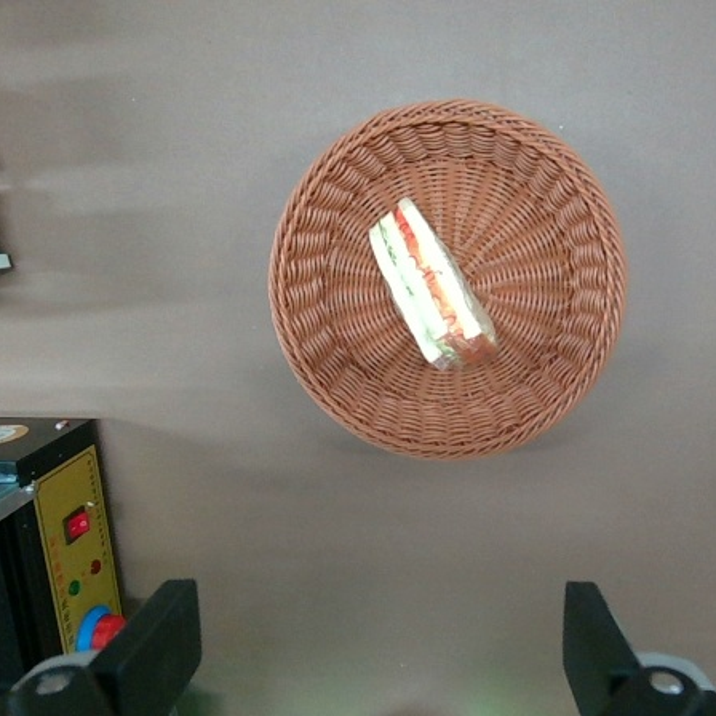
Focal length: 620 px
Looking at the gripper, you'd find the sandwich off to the right in this shot.
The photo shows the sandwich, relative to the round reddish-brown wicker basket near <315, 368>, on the right.
